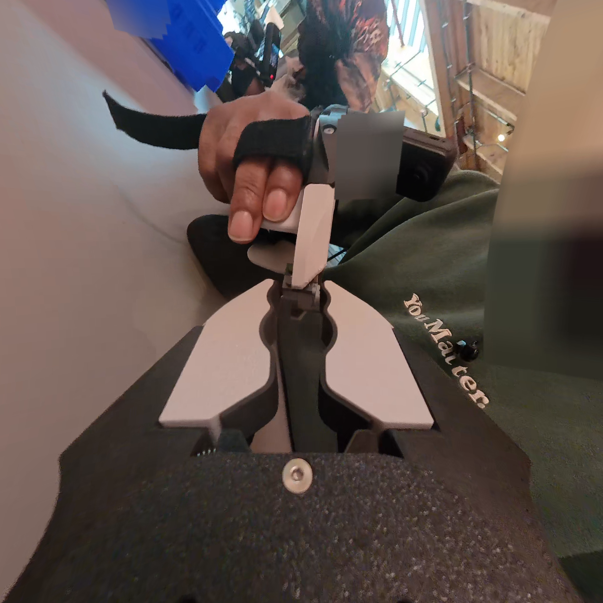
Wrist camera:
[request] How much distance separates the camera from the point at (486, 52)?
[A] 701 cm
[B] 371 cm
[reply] B
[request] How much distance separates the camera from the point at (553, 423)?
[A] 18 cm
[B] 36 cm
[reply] A
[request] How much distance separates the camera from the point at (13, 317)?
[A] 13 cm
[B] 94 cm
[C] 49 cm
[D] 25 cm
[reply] A
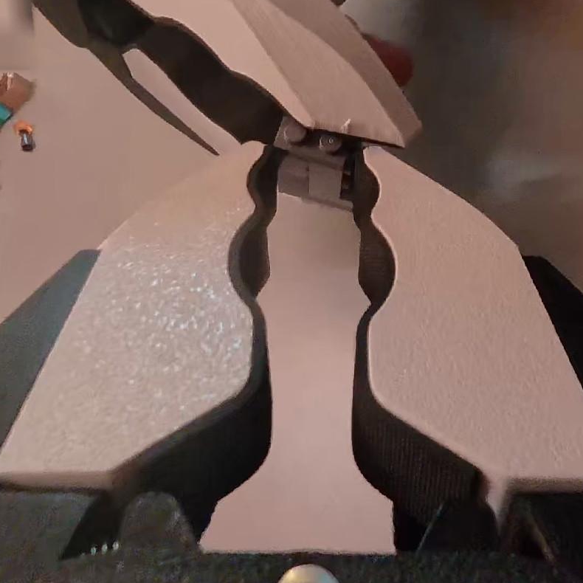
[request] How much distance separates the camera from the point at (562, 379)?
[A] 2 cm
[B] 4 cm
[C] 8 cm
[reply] C
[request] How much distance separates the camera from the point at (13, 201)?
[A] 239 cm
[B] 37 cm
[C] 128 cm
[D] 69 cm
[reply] B
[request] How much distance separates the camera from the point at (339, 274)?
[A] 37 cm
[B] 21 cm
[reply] B
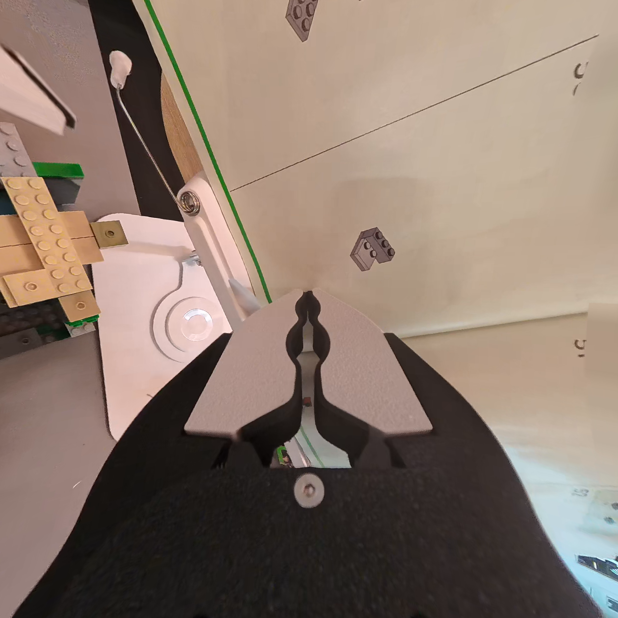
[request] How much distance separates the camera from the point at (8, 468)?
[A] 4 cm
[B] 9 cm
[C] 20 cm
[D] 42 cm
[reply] C
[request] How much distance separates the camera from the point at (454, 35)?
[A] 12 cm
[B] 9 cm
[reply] B
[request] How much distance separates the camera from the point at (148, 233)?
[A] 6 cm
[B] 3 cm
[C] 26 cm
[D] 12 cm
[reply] C
